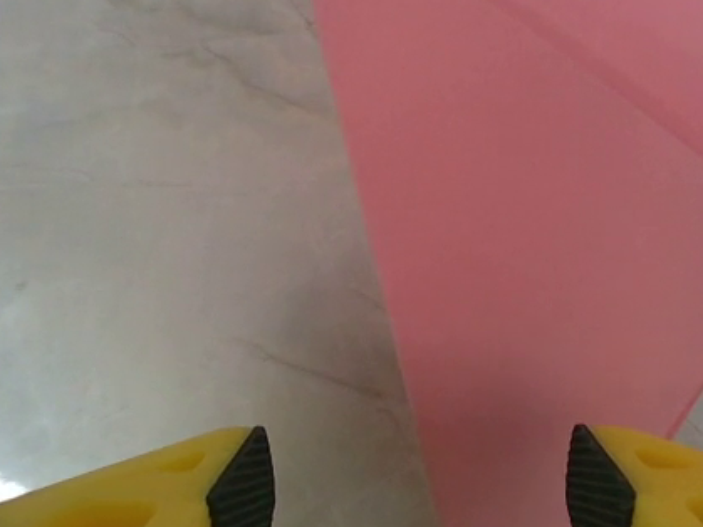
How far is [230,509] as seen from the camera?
0.080 m

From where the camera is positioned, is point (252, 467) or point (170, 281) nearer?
point (252, 467)

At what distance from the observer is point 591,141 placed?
0.130 metres

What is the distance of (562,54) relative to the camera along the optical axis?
0.132 m

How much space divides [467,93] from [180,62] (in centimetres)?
5.8

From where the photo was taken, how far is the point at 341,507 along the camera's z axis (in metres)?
0.126

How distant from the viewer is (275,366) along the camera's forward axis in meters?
0.128

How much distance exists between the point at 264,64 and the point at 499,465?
0.298ft

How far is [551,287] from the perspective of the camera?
129 millimetres

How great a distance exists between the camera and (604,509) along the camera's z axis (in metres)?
0.078

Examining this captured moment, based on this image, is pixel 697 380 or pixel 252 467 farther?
pixel 697 380

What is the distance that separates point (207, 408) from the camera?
0.128 metres

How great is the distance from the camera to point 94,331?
0.423 ft

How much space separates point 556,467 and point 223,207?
8.1 centimetres

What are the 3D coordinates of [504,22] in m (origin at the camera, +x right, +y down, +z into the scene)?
(0.032, -0.050, 0.133)

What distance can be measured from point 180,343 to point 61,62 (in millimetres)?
60

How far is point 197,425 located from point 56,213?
4.8 centimetres

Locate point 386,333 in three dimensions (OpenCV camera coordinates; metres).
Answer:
(0.007, 0.013, 0.128)

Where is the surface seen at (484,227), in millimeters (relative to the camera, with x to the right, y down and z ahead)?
(26, -7, 130)

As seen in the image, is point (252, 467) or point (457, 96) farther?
point (457, 96)

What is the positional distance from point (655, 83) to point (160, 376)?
0.378ft
